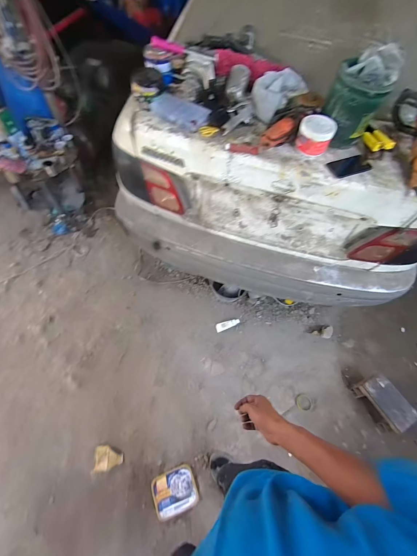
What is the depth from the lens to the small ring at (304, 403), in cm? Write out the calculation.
Edges: (295, 402), (313, 402)
Real size parallel to the image plane: about 10.2 cm
Size in the image = 313 - 295 = 18 px
Focal length: about 260 px
Distance = focal length * real size / size in the image = 260 * 10.2 / 18 = 147.3 cm
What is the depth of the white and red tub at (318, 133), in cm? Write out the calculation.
Edges: (325, 115), (303, 155)
Real size parallel to the image plane: about 15.3 cm
Size in the image = sqrt((325 - 303)^2 + (155 - 115)^2) = 46 px
Distance = focal length * real size / size in the image = 260 * 15.3 / 46 = 86.5 cm
